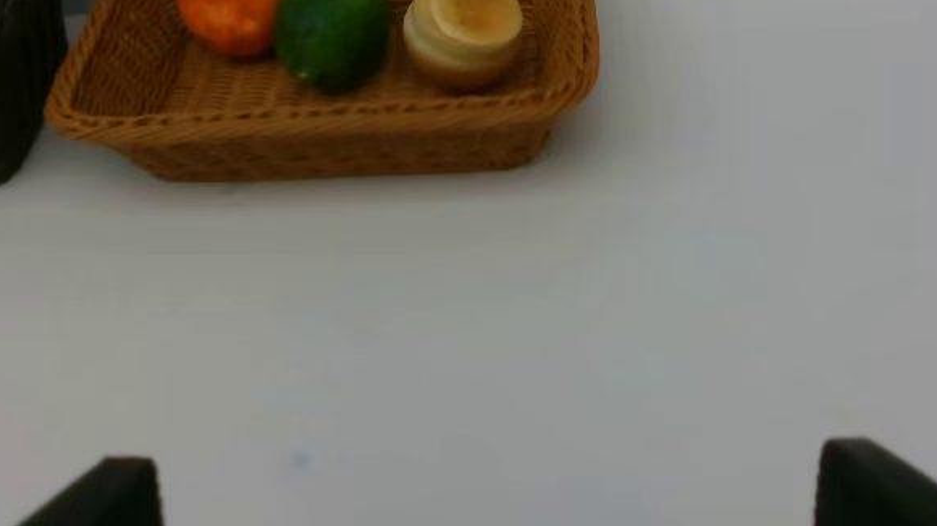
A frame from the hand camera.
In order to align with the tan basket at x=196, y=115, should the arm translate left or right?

Left

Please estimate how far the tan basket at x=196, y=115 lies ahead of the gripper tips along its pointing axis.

About 391 mm

